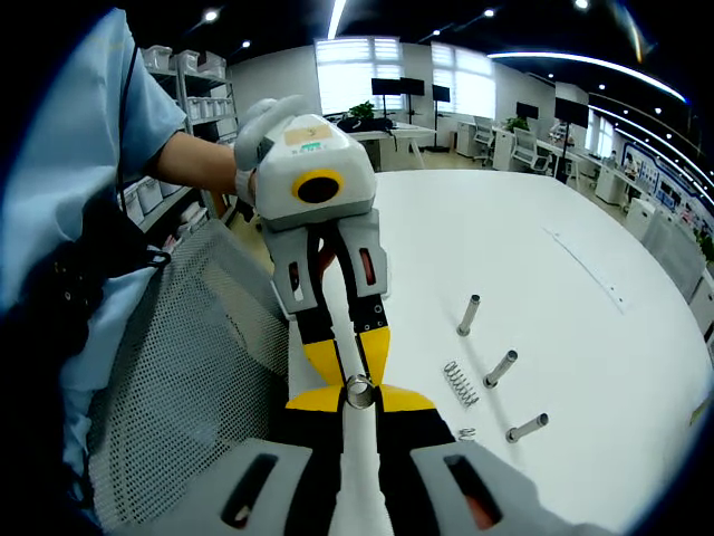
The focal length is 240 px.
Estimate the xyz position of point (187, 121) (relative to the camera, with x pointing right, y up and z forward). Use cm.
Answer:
(-155.2, 138.9, 131.9)

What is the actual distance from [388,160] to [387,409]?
2900 millimetres

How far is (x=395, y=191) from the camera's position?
2.018 ft

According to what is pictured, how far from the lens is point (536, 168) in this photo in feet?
7.97

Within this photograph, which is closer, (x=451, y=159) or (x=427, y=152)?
(x=451, y=159)

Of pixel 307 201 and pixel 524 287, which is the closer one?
pixel 307 201

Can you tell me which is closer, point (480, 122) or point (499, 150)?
point (499, 150)

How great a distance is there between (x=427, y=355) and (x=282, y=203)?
0.22 meters

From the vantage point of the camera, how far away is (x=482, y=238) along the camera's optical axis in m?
0.42

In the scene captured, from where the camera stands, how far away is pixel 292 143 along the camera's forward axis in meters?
0.10

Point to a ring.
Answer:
[357, 389]

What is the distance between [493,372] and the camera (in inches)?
7.93

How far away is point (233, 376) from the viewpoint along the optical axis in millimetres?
217

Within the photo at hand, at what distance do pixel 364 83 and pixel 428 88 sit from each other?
1.21m

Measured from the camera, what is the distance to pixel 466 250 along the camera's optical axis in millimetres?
393

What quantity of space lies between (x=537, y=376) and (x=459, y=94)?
200.07 inches

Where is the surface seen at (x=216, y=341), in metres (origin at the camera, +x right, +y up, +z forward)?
(-0.162, -0.073, 0.221)

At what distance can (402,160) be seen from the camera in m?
2.58
